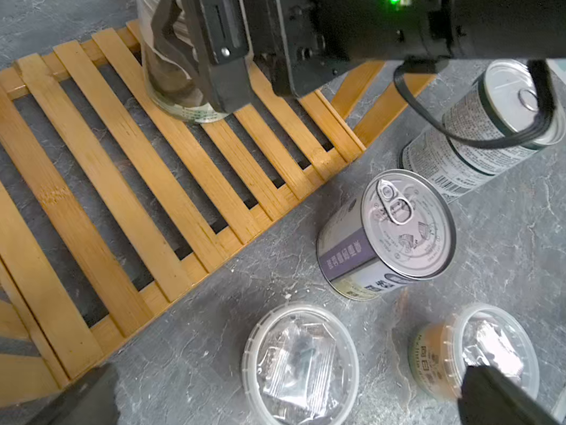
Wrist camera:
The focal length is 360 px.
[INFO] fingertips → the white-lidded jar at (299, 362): 123mm.
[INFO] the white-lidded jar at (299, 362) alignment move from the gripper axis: Right by 8mm and down by 92mm.
